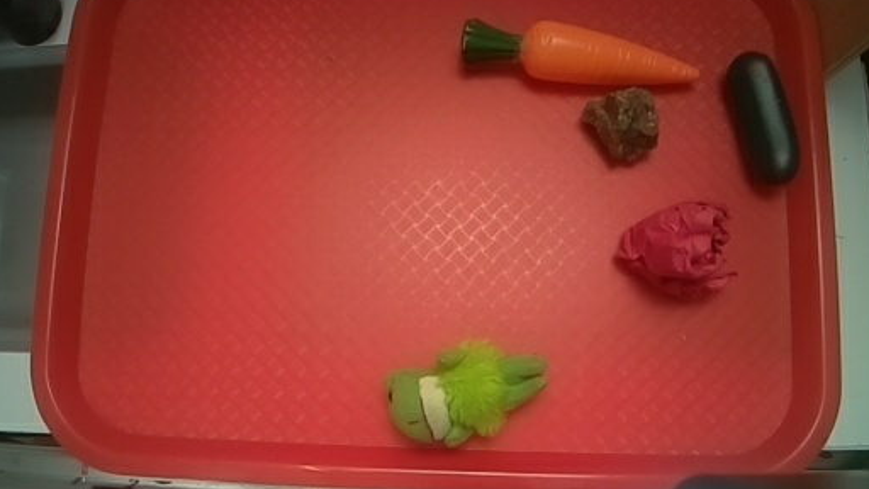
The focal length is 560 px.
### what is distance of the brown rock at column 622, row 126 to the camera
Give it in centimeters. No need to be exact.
I'd say 27 centimeters.

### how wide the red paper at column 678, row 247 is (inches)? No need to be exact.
Best guess: 2 inches.

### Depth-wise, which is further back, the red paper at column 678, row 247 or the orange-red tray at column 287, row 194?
The orange-red tray is the farther one.

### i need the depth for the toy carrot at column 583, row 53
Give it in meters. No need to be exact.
The toy carrot at column 583, row 53 sits about 0.29 meters away.

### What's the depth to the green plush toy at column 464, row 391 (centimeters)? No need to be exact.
Approximately 26 centimeters.

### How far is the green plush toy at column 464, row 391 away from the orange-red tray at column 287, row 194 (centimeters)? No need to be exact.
It's about 14 centimeters.

